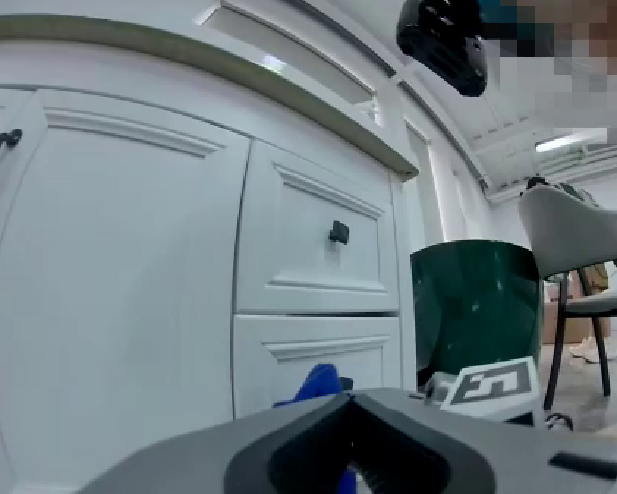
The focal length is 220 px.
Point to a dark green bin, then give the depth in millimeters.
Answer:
[469, 307], 688 millimeters

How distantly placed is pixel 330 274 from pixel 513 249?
709mm

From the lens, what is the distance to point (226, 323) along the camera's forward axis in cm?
22.4

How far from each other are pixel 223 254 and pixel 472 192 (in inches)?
143.17

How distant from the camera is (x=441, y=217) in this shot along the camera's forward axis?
210.9 cm

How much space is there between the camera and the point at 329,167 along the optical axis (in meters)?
0.367

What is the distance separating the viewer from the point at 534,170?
2.520m

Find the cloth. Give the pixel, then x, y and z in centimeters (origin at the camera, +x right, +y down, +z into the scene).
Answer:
[318,383], at (0.5, 11.5, 16.5)

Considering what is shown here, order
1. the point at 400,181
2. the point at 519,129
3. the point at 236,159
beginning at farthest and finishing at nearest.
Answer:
the point at 519,129 → the point at 400,181 → the point at 236,159

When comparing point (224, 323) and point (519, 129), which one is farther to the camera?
point (519, 129)

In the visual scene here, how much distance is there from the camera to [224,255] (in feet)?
0.804

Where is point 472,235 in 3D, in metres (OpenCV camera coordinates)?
(2.141, -0.236, 2.463)

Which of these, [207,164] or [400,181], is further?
[400,181]

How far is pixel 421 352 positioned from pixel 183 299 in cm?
115.6

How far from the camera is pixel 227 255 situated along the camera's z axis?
24.7 centimetres

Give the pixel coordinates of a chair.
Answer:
[603, 257]

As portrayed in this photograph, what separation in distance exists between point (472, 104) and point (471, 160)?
0.902 metres

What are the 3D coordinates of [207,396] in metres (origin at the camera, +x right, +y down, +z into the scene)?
(-0.110, 0.146, 0.190)

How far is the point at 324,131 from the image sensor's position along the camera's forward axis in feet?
1.274

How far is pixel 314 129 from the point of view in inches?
14.73
